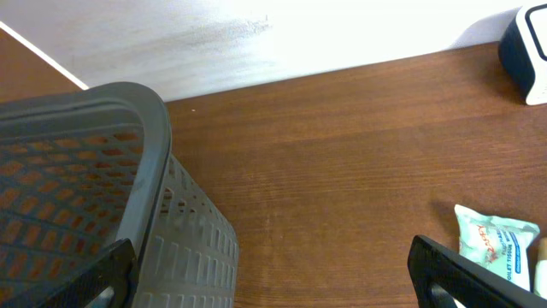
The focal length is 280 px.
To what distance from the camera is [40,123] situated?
24.2cm

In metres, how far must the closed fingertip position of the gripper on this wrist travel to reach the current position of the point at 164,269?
0.143

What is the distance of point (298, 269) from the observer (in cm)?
39.2

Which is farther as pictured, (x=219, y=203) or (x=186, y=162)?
(x=186, y=162)

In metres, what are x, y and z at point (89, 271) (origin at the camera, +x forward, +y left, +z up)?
(0.074, 0.050, -0.032)

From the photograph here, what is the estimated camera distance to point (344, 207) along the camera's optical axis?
417 millimetres

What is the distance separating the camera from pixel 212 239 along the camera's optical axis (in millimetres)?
308

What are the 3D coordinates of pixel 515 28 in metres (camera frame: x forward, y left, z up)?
(0.398, -0.350, 0.182)

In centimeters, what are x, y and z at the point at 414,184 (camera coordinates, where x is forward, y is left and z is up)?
(40.6, -20.7, -4.3)

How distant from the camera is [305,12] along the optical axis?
0.450 meters

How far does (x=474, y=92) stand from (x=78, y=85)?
0.772 m

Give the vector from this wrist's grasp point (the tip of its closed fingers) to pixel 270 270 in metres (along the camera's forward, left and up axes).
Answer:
(0.306, 0.004, -0.134)

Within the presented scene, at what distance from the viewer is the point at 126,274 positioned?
9.2cm

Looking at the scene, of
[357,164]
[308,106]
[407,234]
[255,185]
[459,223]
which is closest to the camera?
[459,223]

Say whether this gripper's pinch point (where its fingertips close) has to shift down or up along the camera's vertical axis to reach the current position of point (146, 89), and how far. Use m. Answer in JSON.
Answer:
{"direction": "up", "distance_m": 0.082}

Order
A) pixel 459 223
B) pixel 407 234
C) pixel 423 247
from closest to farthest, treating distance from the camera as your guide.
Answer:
pixel 423 247 → pixel 459 223 → pixel 407 234

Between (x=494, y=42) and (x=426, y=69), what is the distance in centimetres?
12.5

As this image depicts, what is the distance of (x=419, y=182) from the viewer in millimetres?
405

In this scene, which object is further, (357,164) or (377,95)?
(377,95)

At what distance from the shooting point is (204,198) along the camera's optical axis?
0.302 m

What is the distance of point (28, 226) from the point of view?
33.7 cm

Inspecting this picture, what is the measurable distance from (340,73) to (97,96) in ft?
1.427

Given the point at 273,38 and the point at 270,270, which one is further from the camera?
the point at 273,38

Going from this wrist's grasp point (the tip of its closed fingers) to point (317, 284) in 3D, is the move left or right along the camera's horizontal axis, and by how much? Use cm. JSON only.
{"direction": "right", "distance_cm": 6.0}

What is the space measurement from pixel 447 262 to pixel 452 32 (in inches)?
20.89

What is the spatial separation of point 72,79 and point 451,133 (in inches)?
28.85

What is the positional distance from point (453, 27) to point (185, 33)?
0.461 meters
